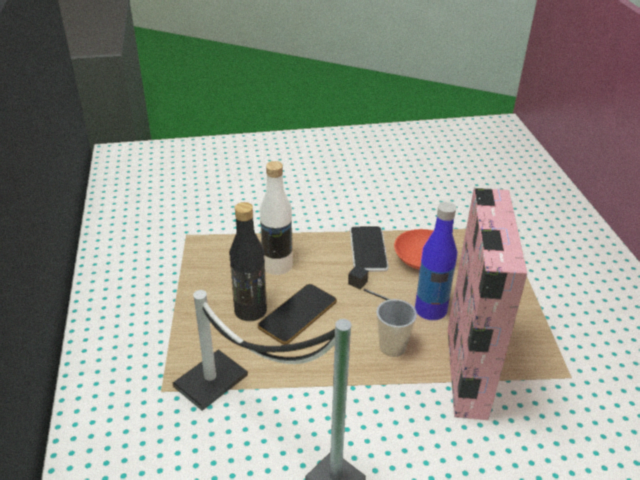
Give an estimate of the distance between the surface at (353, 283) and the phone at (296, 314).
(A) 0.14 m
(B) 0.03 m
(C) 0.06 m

(A) 0.14 m

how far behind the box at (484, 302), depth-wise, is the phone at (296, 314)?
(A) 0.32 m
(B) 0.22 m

(A) 0.32 m

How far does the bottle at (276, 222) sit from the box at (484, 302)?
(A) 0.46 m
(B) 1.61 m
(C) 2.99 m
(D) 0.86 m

(A) 0.46 m

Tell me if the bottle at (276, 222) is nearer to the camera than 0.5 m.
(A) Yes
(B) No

(B) No

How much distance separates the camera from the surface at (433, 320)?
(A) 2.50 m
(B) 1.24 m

(B) 1.24 m

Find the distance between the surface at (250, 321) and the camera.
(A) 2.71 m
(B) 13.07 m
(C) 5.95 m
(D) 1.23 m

(D) 1.23 m

